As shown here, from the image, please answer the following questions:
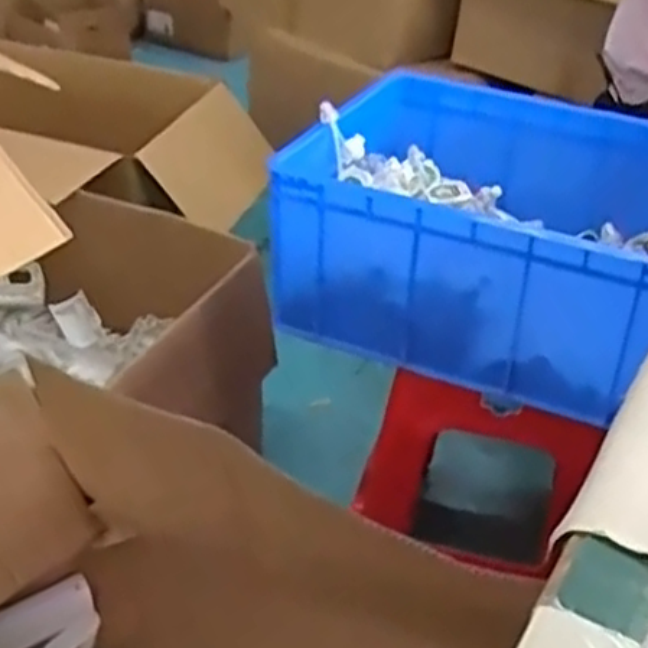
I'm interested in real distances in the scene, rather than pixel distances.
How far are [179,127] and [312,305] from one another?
2.638ft

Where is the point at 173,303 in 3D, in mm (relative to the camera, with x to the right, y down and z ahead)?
(-257, -34, 1618)

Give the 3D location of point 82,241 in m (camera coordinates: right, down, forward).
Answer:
(-0.395, -0.134, 1.565)

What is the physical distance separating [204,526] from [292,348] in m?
0.793

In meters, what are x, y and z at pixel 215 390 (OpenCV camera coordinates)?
(-0.155, 0.096, 1.344)

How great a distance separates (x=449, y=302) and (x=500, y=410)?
17.0 cm

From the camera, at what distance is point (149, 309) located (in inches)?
63.69

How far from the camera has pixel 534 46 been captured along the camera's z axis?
6.978 feet

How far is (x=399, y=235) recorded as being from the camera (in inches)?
42.70

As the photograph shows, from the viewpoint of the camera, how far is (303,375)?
183.4cm

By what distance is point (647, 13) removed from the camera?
4.523ft

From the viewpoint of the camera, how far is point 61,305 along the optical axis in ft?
5.388

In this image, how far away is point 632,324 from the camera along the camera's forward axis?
3.251 feet

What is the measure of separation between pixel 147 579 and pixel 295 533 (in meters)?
0.522

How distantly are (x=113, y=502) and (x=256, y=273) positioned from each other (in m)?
0.512

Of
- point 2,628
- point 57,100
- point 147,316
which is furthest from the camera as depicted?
point 57,100

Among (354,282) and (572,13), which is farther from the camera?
(572,13)

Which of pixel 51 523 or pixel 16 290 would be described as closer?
pixel 51 523

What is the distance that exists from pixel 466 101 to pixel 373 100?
0.444 feet

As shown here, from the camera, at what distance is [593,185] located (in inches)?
52.84

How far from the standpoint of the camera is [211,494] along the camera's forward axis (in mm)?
972

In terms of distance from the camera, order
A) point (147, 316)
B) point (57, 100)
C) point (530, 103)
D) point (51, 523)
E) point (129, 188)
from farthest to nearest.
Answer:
1. point (57, 100)
2. point (129, 188)
3. point (147, 316)
4. point (530, 103)
5. point (51, 523)

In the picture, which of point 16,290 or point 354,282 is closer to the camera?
point 354,282
